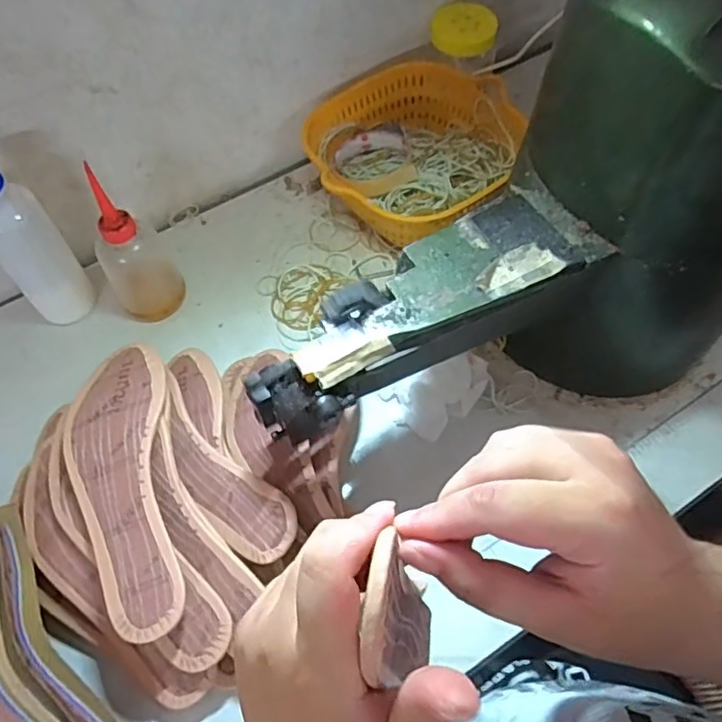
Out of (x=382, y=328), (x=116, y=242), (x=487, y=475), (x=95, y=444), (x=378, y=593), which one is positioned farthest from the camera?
(x=116, y=242)

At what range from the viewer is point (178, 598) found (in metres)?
0.408

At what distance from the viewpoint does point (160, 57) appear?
52.0cm

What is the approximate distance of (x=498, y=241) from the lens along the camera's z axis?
1.329ft

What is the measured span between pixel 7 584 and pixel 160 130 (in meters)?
0.414

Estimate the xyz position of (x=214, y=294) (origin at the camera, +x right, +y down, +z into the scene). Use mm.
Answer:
(-150, -68, 612)

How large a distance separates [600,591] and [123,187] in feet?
1.843

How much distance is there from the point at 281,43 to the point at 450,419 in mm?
393

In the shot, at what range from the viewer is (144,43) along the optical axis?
502 millimetres

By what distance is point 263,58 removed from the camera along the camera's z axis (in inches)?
22.69

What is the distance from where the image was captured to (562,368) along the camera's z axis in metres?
0.561

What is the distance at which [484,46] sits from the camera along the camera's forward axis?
0.634m

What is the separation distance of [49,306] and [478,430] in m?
0.418

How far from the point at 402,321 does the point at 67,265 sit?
1.146 feet

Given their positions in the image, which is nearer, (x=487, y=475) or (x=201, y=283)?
(x=487, y=475)

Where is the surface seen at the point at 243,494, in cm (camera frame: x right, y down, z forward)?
(-8.9, 10.1, 45.2)

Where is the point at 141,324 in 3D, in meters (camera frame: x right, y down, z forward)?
(-0.221, -0.036, 0.602)

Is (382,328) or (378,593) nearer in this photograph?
(378,593)

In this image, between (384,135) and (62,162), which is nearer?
(62,162)

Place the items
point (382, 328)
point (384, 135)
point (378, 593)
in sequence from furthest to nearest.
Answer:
point (384, 135) > point (382, 328) > point (378, 593)

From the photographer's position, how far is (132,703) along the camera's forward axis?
17.12 inches

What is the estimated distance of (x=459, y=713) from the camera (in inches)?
7.03

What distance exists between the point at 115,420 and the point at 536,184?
35.6 cm
